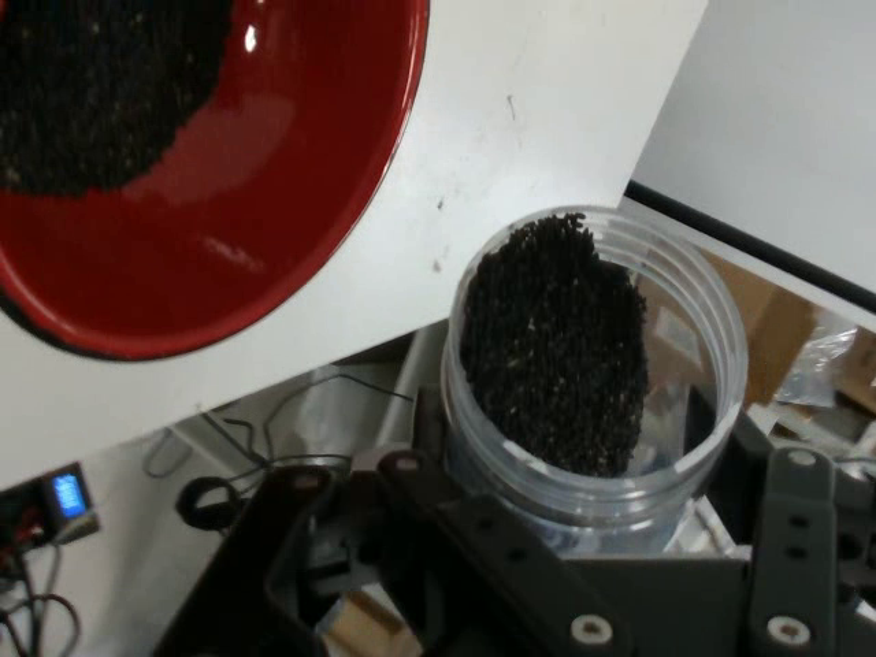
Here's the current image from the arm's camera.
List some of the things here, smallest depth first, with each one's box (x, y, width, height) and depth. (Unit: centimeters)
1. black rice: [461, 214, 186, 262], 18.8 cm
2. black rice: [0, 0, 231, 196], 23.9 cm
3. red bowl: [0, 0, 428, 360], 28.1 cm
4. black power supply: [0, 463, 100, 93], 67.9 cm

